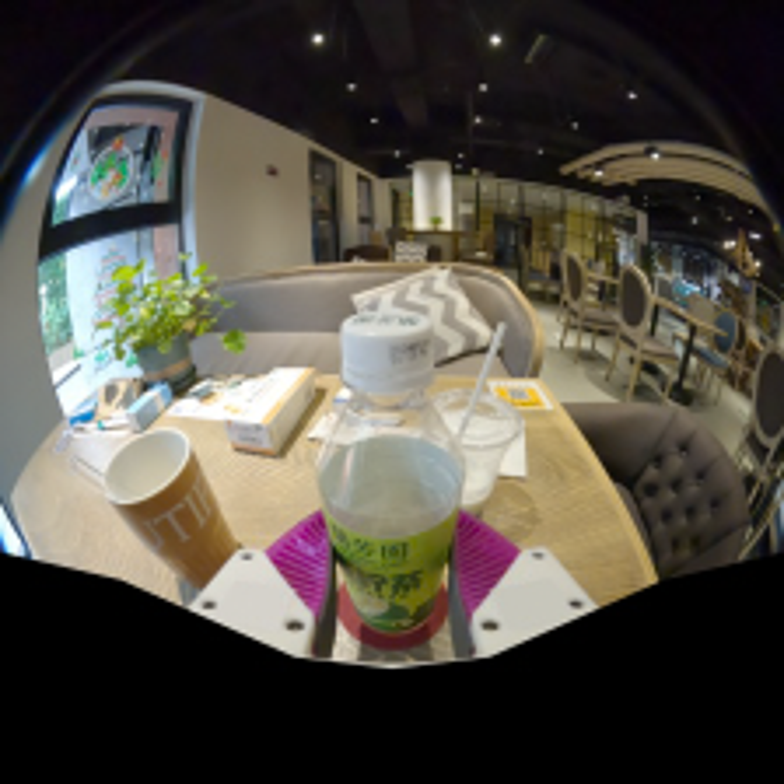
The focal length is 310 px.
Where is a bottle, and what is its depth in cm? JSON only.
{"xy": [390, 470], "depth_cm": 8.8}
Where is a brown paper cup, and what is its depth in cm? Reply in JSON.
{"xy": [152, 477], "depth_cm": 19.3}
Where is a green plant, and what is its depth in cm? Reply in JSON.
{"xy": [155, 313], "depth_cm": 42.7}
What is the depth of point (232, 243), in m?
1.839
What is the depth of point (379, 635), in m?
0.174
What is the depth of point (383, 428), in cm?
8.9
